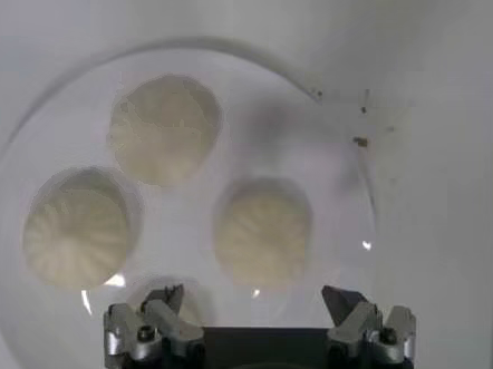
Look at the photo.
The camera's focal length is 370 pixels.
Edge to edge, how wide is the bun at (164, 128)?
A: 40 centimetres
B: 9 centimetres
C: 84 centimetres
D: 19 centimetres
B
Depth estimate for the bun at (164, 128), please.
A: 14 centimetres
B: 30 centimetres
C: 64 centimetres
B
